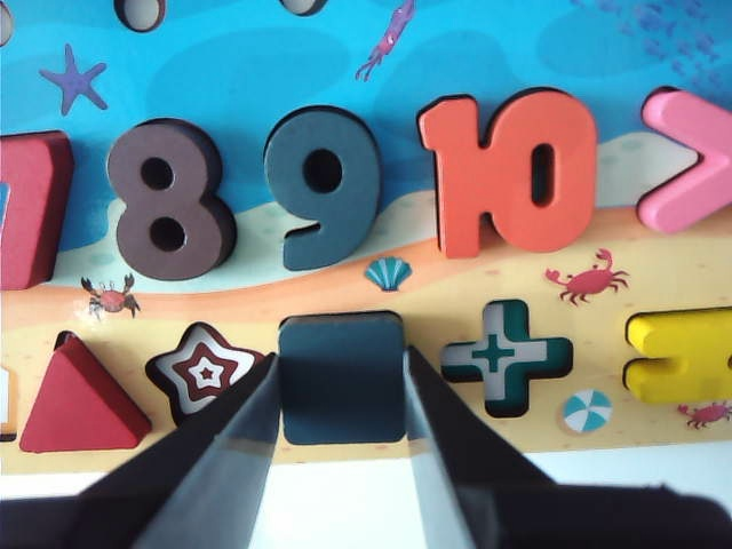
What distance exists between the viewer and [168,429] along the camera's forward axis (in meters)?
0.16

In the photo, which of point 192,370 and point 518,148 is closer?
point 518,148

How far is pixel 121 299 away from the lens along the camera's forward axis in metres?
0.15

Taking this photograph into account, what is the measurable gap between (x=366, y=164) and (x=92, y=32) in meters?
0.08

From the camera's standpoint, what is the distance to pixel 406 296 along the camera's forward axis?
5.77 inches

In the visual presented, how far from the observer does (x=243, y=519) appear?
88 millimetres

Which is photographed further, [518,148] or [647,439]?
[647,439]

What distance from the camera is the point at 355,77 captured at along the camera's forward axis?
0.430ft

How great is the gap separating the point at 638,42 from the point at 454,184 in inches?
2.20

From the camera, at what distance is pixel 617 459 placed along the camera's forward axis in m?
0.17

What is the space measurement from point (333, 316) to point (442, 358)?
36mm

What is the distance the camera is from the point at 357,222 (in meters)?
0.13

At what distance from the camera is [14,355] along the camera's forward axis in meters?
0.16

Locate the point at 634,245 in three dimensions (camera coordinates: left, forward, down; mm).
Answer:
(-71, 141, -7)

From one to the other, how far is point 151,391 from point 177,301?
3.1 centimetres

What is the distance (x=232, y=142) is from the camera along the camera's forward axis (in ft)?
0.45

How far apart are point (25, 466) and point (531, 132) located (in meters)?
0.18

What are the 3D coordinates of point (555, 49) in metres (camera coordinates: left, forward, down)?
(-0.045, 0.128, -0.055)

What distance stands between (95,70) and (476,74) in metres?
0.10

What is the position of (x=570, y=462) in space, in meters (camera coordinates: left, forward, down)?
(-0.062, 0.165, 0.060)
